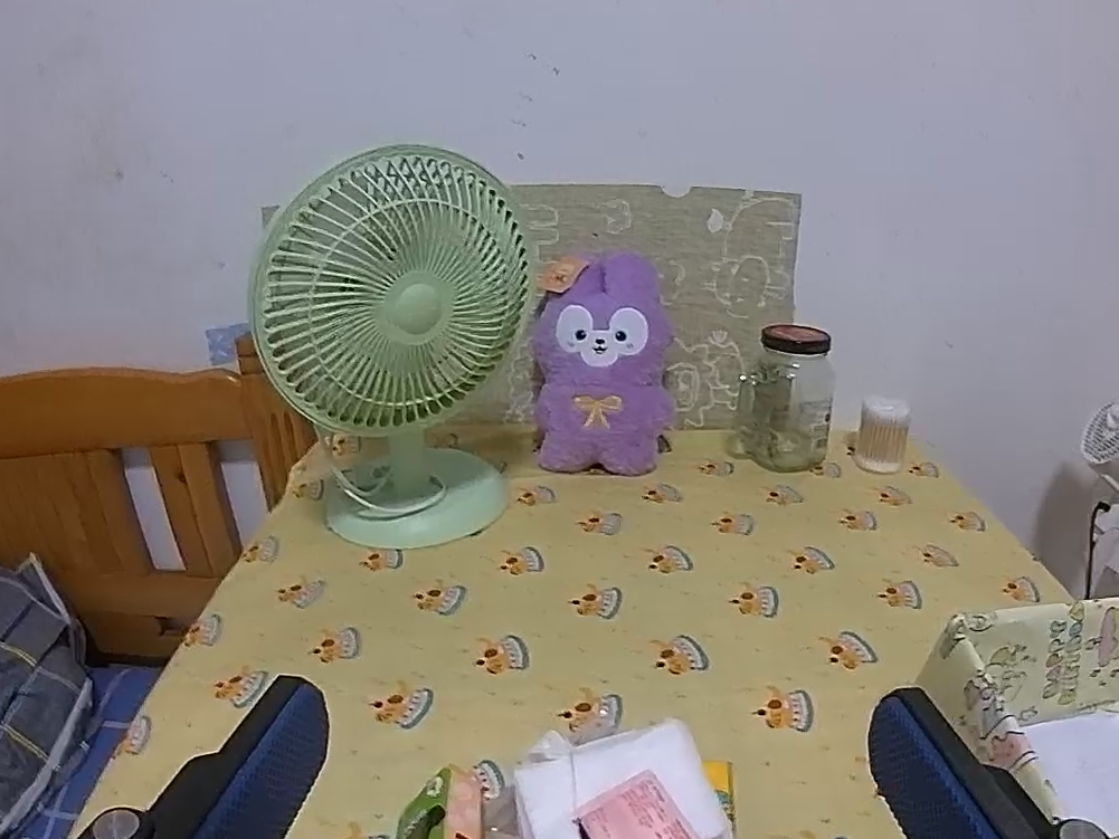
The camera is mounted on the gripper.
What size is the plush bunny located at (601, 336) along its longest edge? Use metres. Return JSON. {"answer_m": 0.222}
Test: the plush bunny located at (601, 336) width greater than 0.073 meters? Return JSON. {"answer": true}
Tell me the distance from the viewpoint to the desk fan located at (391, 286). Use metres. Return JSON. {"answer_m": 0.426}
